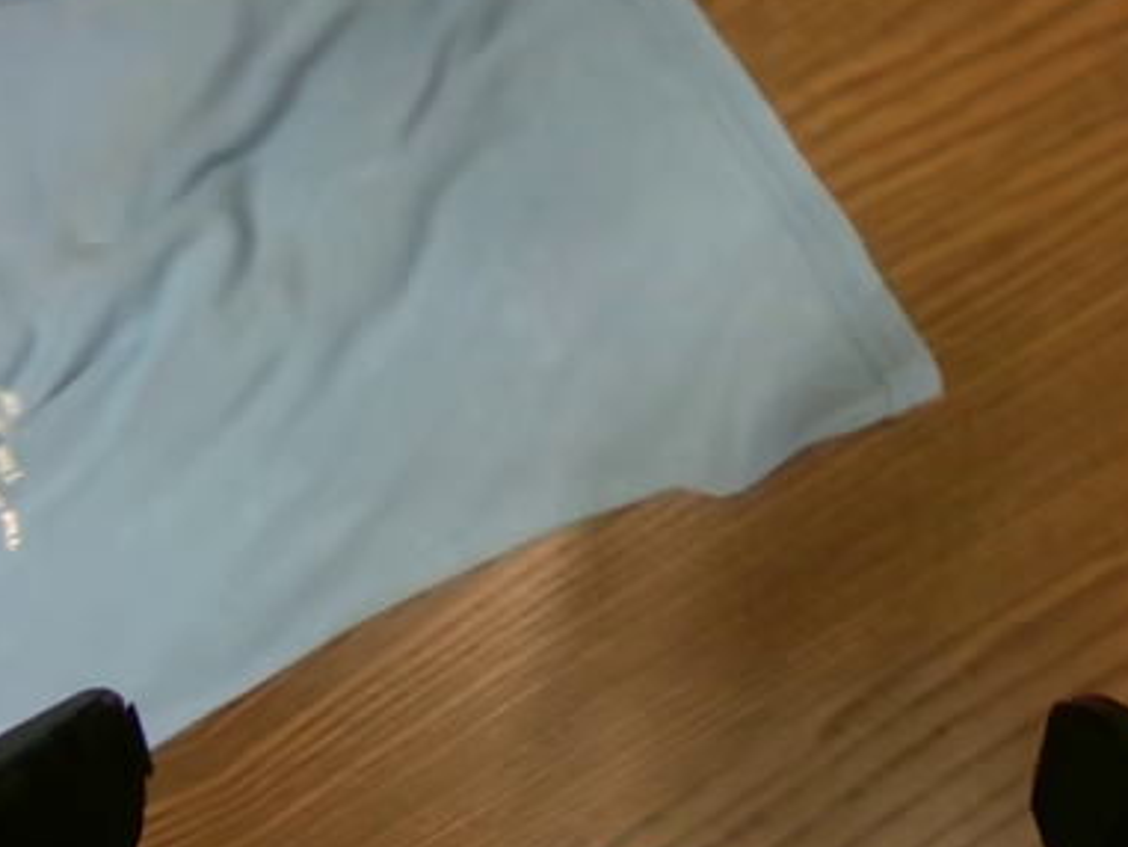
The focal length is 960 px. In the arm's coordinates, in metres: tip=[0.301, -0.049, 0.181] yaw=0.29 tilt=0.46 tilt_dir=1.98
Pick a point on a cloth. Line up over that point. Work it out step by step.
Cloth: pixel (238, 268)
Where the gripper would land: (629, 527)
Error right in the image: about -0.122 m
Error up in the image: about 0.078 m
Image right, in the arm's axes = (cos(yaw), sin(yaw)) = (cos(0.29), sin(0.29)) = (0.958, 0.286)
Image up, in the arm's axes = (-sin(yaw), cos(yaw)) = (-0.286, 0.958)
Move = error right * image right + error up * image up = -0.122 * (0.958, 0.286) + 0.078 * (-0.286, 0.958) = (-0.139, 0.040) m
Target = tip + move = (0.301, -0.049) + (-0.139, 0.040) = (0.162, -0.009) m
Distance to move = sqrt((-0.139)^2 + 0.040^2) = 0.145 m
Lined up to begin with (within 0.02 m)? 0.145 >= 0.02, so no
